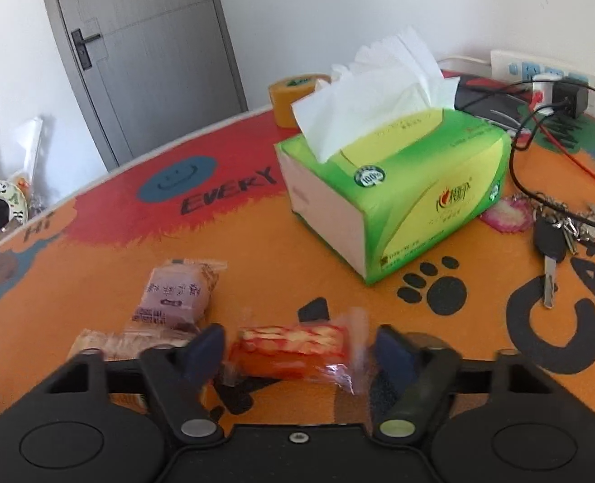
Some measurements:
From the camera, how far is point column 343, row 108?
A. 31.7 cm
B. 55.3 cm
C. 18.2 cm
D. 96.4 cm
Answer: C
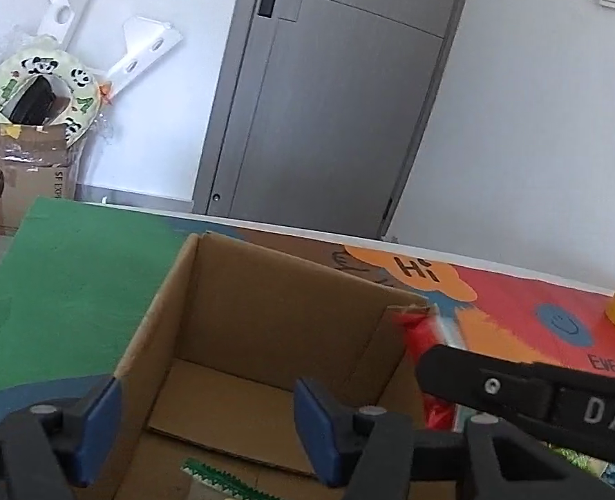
From the camera, how far is point column 204, row 371?
A. 17.1 cm
B. 32.9 cm
Answer: B
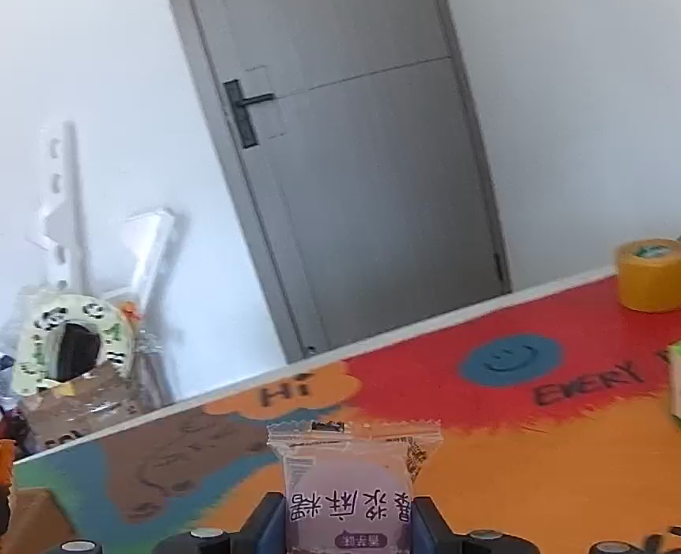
From the camera, how far is point column 670, row 225?
A. 105.9 cm
B. 181.1 cm
Answer: A
